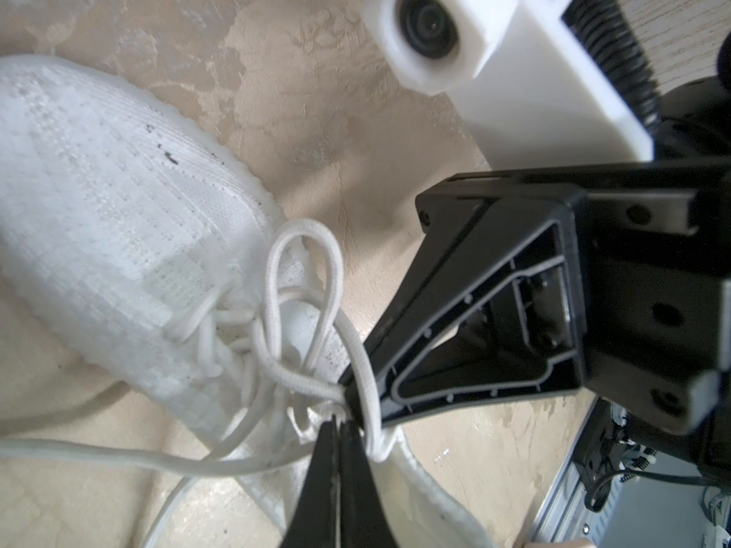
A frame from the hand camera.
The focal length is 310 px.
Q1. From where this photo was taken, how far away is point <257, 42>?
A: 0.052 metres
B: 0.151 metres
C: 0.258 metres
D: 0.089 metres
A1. B: 0.151 metres

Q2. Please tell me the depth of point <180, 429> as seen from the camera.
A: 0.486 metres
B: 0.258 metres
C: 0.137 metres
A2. C: 0.137 metres

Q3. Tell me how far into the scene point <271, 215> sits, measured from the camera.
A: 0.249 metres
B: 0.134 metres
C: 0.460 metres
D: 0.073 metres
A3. B: 0.134 metres

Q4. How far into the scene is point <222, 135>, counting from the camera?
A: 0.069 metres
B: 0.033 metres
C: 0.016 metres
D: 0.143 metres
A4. D: 0.143 metres

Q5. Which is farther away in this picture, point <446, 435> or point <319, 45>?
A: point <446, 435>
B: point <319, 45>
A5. A: point <446, 435>

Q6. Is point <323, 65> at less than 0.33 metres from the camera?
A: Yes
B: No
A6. A: Yes

